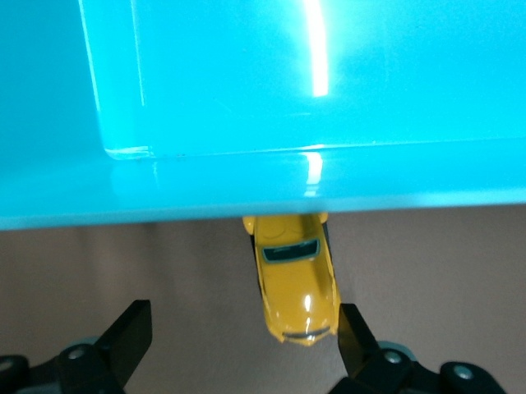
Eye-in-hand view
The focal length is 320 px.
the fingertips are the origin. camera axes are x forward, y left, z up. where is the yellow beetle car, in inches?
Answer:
(0.1, -1.1, 0.5)
